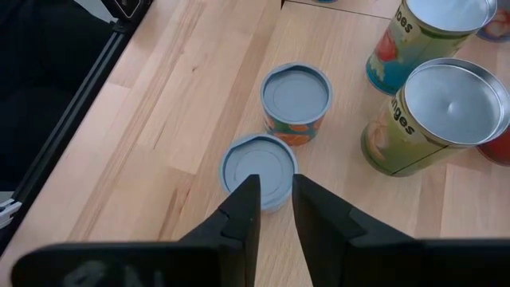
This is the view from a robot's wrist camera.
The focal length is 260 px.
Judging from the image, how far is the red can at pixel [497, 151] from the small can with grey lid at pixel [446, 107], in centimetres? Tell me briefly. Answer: They're about 17.3 cm apart.
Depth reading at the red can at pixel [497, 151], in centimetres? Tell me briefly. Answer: About 28.6 cm.
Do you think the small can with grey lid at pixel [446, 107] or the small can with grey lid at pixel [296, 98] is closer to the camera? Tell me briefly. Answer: The small can with grey lid at pixel [446, 107], it seems.
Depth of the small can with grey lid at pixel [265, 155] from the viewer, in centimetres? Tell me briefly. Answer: The small can with grey lid at pixel [265, 155] sits about 22.5 cm away.
